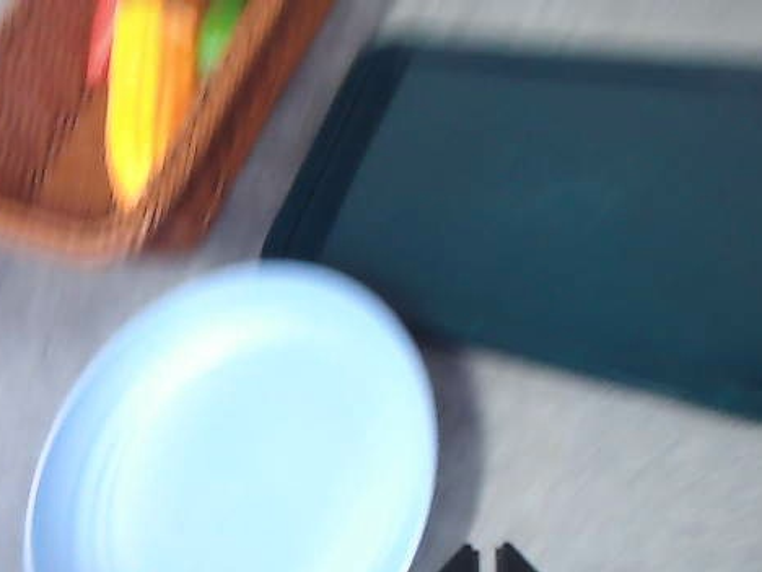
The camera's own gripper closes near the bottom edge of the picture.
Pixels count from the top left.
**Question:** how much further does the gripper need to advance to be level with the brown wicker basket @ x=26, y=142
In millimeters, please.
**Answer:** 354 mm from the fingertips.

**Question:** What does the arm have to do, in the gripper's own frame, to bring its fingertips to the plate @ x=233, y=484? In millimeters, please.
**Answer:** It's 115 mm to the left, 91 mm down and 194 mm forward.

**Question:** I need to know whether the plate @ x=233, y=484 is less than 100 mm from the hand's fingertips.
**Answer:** no

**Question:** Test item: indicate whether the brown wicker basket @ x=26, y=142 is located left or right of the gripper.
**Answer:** The answer is left.

